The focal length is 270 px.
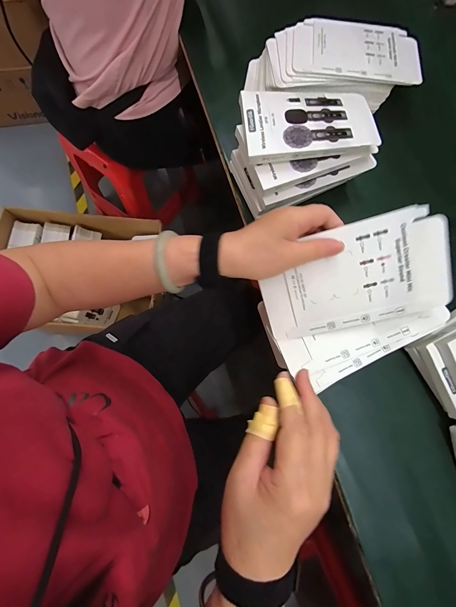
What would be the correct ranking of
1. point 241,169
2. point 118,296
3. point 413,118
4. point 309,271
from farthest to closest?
point 413,118
point 241,169
point 118,296
point 309,271

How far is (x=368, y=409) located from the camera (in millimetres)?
393

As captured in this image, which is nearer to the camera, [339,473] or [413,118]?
[339,473]

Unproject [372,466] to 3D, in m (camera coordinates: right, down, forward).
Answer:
(0.197, 0.222, 0.371)

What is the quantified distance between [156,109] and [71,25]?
7.15 inches

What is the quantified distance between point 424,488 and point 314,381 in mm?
225

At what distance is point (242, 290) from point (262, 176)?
212 millimetres

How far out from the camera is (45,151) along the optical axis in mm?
1573

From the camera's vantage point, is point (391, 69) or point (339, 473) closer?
point (339, 473)

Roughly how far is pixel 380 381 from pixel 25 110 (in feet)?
5.80

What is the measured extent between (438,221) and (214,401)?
0.51 meters

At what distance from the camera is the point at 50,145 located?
5.028 feet

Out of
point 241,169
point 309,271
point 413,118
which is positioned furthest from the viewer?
point 413,118

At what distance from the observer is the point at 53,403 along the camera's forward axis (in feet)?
0.90

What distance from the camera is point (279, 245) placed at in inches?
10.59

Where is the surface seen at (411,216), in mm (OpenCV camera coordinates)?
(185, -88, 275)

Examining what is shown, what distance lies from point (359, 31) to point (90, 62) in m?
0.48

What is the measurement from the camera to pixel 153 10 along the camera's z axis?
467 mm

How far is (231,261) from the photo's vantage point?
0.26m

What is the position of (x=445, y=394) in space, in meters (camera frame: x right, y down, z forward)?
(0.277, 0.116, 0.349)

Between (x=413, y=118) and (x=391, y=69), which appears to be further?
(x=413, y=118)

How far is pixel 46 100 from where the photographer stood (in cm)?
59.3

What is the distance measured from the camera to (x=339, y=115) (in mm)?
351
